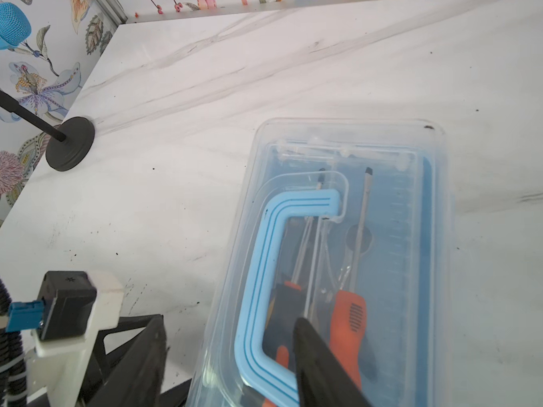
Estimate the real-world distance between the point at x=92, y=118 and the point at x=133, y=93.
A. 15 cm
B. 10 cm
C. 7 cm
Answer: B. 10 cm
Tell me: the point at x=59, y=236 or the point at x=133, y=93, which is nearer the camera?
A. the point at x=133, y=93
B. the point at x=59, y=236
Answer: B. the point at x=59, y=236
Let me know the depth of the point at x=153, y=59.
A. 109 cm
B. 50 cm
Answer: B. 50 cm
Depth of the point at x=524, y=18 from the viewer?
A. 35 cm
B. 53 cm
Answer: A. 35 cm
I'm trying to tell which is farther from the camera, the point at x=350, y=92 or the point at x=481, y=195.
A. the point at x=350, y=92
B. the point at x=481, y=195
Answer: A. the point at x=350, y=92
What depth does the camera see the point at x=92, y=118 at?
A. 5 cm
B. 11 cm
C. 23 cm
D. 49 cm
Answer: D. 49 cm
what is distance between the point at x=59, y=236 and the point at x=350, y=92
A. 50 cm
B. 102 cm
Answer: A. 50 cm
